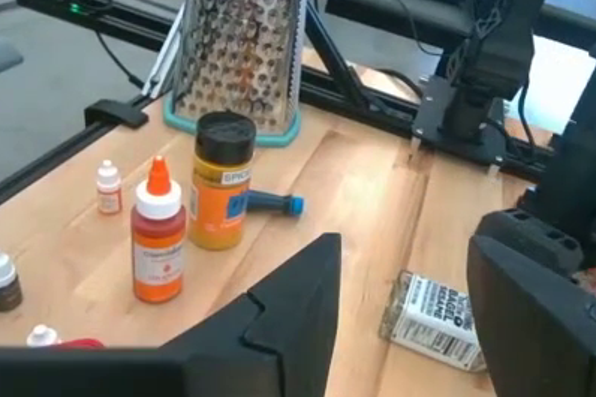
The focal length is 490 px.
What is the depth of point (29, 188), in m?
0.414
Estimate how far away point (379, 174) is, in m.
0.566
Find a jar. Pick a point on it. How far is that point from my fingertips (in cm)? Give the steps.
Where the fingertips would meet: pixel (416, 253), depth ≈ 10.9 cm
Jar: pixel (435, 313), depth ≈ 35.9 cm
Forward = object depth - fingertip depth = 35.9 - 10.9 = 25.0 cm
Right of the fingertips ≈ 3.8 cm
Down from the fingertips ≈ 8.8 cm
Distance = √(forward² + right² + down²) = √(25.0² + 3.8² + 8.8²) = 26.8 cm
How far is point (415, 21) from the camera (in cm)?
93.5
